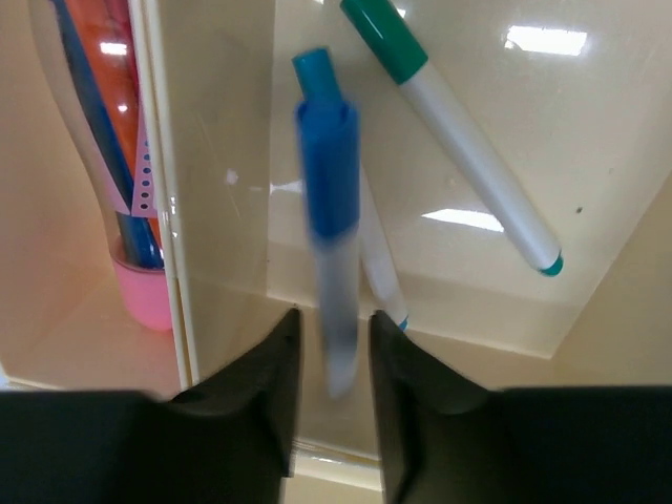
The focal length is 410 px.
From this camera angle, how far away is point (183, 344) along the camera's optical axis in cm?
12.8

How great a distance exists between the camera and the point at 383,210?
165 mm

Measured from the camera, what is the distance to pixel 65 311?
0.572 ft

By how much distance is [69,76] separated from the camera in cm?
11.0

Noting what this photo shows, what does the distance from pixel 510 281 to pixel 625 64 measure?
0.282 ft

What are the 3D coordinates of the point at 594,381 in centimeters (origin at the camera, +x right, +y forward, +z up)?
(10.0, 16.2, -4.9)

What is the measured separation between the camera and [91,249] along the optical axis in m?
0.18

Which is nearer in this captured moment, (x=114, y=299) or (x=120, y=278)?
(x=120, y=278)

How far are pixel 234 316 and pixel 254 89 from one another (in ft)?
0.28

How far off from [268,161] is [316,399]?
0.314 ft

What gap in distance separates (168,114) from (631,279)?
16.1 centimetres

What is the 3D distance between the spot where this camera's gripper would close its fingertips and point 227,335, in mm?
44

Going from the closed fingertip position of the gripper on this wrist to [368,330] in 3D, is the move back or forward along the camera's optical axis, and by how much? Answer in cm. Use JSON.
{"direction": "forward", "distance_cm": 4.6}

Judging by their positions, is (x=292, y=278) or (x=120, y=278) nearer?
(x=120, y=278)

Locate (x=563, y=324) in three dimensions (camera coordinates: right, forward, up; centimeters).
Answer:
(9.7, 18.1, -3.0)

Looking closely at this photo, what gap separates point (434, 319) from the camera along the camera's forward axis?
0.633 ft

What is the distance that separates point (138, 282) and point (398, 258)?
0.10 metres

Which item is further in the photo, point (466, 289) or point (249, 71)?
point (466, 289)

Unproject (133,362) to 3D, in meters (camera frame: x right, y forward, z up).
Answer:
(-0.084, 0.164, -0.042)

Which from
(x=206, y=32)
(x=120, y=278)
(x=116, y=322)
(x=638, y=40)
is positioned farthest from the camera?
(x=116, y=322)

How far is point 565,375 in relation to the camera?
18.2 centimetres

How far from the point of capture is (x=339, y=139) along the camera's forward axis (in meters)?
0.12

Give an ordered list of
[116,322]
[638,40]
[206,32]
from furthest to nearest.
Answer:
1. [116,322]
2. [638,40]
3. [206,32]

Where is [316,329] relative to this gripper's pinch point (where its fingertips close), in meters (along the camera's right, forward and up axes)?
(-0.010, 0.046, -0.012)

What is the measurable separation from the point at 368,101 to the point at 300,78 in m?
0.02

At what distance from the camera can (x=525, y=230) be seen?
152 mm

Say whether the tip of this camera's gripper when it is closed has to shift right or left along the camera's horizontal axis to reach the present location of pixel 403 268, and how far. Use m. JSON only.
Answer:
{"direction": "right", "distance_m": 0.029}
